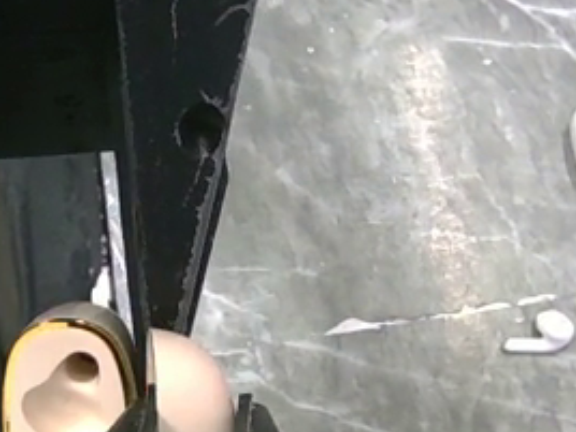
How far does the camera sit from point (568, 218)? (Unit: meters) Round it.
about 0.42 m
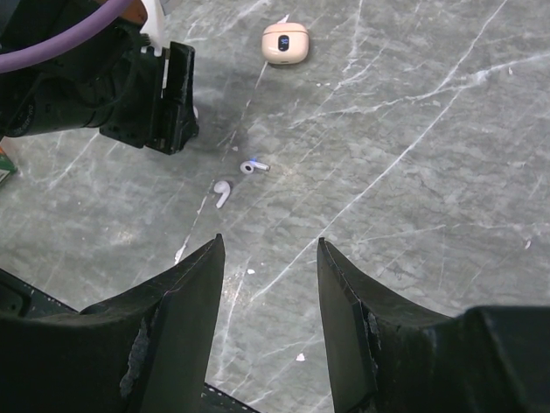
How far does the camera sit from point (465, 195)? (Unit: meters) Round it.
about 0.36 m
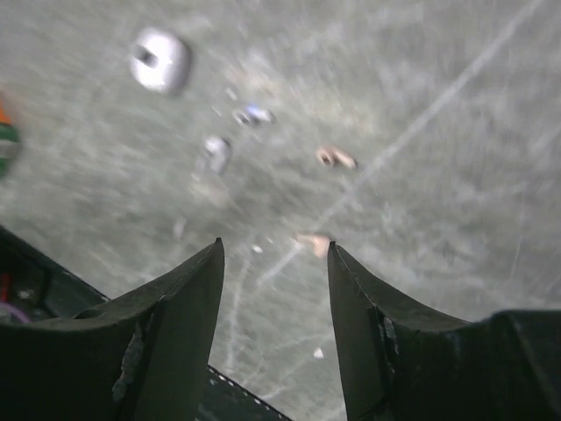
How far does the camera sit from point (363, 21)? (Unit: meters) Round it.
about 0.27 m
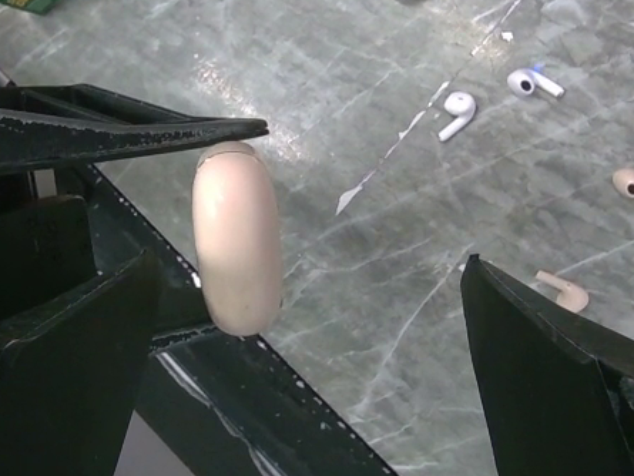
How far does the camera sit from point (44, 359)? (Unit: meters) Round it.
about 0.09 m
